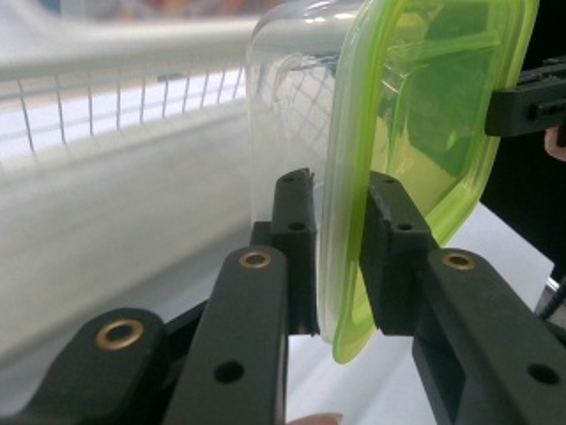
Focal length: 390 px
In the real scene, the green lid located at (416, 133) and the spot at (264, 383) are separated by 154 millimeters, point to point.
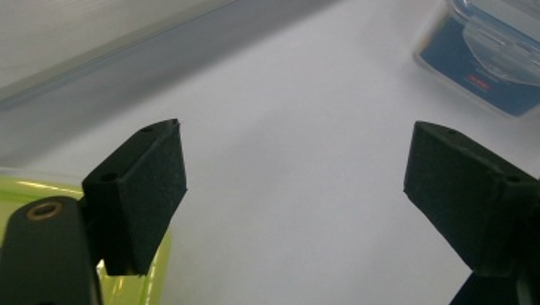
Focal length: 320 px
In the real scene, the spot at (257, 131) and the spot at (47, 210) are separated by 166 millimeters, point to point.
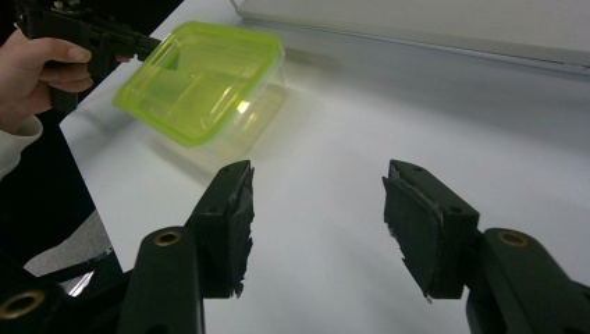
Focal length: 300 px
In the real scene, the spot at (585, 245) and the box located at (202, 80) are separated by 261 millimeters, point to point.
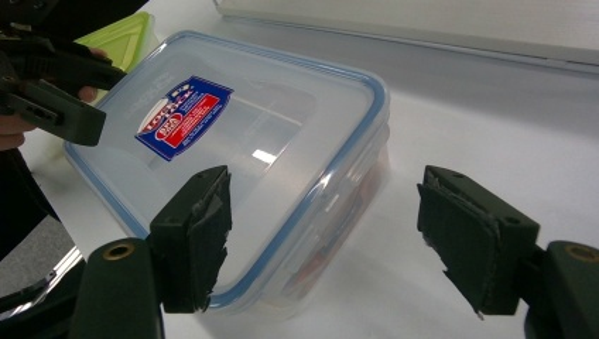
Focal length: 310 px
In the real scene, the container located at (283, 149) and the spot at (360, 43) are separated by 170 millimeters, point to point.
